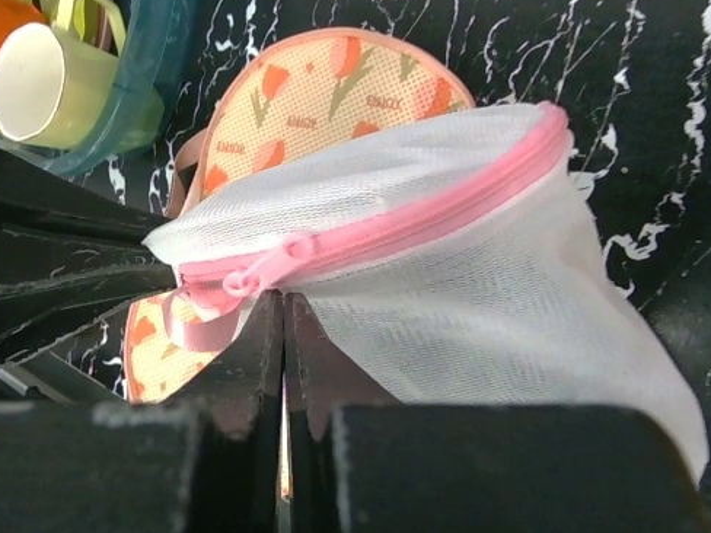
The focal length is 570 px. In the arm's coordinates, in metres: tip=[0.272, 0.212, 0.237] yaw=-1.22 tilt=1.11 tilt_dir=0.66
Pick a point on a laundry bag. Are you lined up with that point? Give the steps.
Laundry bag: pixel (474, 265)
Going straight down, the gripper lands at: (485, 308)
Gap right in the image: about 0.040 m
Gap up in the image: about 0.011 m
Image right, in the arm's axes = (cos(yaw), sin(yaw)) = (cos(-1.22), sin(-1.22)) = (0.344, -0.939)
Image up, in the arm's axes = (-sin(yaw), cos(yaw)) = (0.939, 0.344)
Move = gap right * image right + gap up * image up = 0.040 * (0.344, -0.939) + 0.011 * (0.939, 0.344) = (0.024, -0.034) m
New position = tip + move = (0.272, 0.212) + (0.024, -0.034) = (0.296, 0.178) m
Length of the move = sqrt(0.024^2 + (-0.034)^2) = 0.042 m
Lined up (within 0.02 m)? 0.042 >= 0.02, so no
